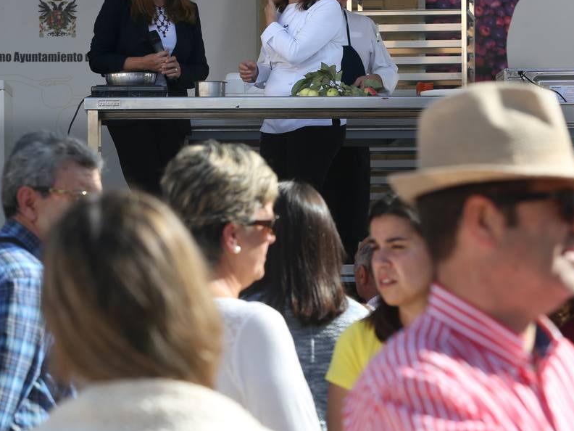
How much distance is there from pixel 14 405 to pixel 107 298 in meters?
2.62

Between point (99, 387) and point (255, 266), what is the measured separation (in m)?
2.42

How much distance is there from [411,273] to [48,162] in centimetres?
97

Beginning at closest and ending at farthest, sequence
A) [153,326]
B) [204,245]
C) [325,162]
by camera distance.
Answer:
[153,326] < [204,245] < [325,162]

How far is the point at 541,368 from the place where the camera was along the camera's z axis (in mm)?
3202

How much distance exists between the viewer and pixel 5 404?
536 centimetres

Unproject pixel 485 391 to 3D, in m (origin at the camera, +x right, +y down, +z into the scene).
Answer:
(0.24, 0.22, 3.02)

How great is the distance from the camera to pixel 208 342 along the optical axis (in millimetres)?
2934

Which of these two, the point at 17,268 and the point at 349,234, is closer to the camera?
the point at 17,268

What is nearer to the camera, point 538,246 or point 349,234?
point 538,246

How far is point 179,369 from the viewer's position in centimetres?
288

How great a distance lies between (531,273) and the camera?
3160 mm

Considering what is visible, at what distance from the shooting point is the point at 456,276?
3211mm

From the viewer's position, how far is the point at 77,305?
2.84 metres

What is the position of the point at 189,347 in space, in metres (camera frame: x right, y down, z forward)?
(-0.11, 0.16, 2.89)

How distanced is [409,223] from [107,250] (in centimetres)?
337

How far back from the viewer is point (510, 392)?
307cm

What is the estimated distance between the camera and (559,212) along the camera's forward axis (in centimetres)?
322

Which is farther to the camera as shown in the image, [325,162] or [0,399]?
[325,162]

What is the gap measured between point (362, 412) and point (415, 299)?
282 cm

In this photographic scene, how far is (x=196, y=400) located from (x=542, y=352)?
23.0 inches

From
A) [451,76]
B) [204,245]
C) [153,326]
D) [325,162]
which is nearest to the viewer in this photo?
[153,326]

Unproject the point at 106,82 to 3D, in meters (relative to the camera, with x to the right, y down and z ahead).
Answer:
(-0.83, -0.62, 11.33)
